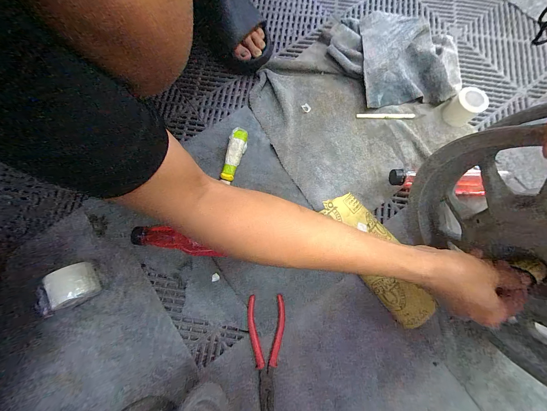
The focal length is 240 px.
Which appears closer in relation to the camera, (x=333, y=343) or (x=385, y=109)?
(x=333, y=343)

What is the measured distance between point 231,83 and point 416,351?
620 millimetres

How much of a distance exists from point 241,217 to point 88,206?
1.230ft

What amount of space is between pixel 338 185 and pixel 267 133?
176 millimetres

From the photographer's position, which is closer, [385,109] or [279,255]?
[279,255]

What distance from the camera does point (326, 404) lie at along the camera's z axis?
37.5 centimetres

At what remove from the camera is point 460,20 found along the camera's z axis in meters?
0.556

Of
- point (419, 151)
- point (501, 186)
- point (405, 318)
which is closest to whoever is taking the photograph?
point (501, 186)

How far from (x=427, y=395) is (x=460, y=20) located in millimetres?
778

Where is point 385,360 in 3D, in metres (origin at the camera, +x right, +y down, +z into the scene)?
(0.184, 0.255, 0.392)

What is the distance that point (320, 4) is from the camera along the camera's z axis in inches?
22.50

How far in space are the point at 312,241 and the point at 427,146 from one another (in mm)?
386

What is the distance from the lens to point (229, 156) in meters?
0.454

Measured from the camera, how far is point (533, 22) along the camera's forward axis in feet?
1.783

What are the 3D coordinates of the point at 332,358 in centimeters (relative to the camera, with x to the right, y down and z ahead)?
(9.6, 24.9, 38.9)

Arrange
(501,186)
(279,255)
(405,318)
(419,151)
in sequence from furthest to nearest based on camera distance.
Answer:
(419,151), (405,318), (501,186), (279,255)

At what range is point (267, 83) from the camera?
0.505 meters

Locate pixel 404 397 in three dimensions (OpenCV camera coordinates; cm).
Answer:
(20.9, 30.7, 38.1)

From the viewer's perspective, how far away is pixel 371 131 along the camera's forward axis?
48.6cm

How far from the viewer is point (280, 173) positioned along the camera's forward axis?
0.467 m

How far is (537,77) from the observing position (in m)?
0.518

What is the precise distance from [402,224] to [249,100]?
15.47 inches

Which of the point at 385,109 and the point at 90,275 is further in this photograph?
the point at 385,109
